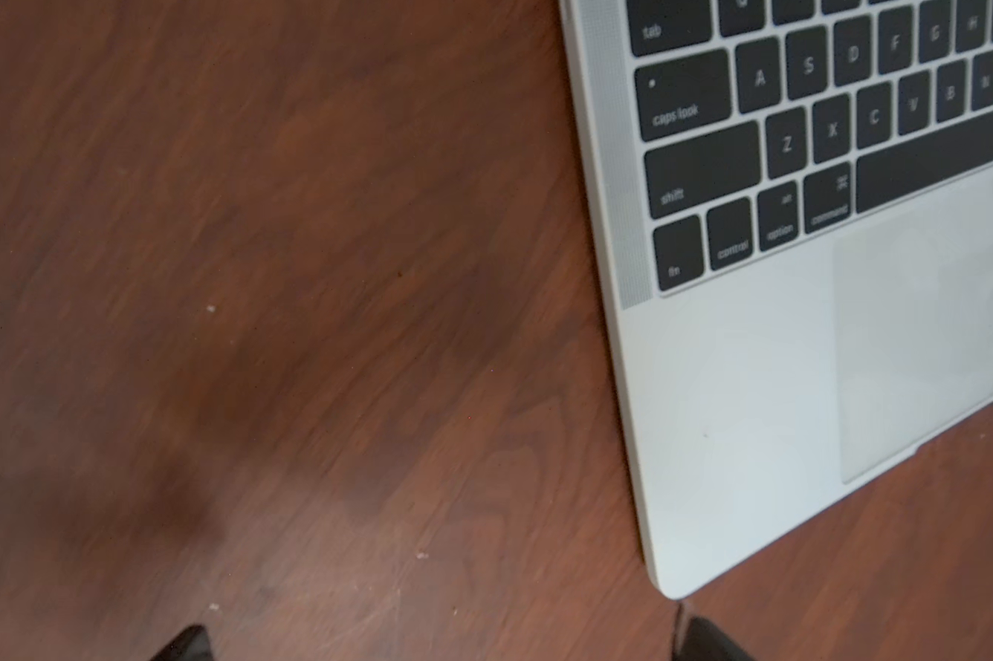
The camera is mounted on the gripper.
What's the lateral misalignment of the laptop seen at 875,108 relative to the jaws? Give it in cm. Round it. 13 to the right
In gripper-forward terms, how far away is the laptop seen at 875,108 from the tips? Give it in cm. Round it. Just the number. 11
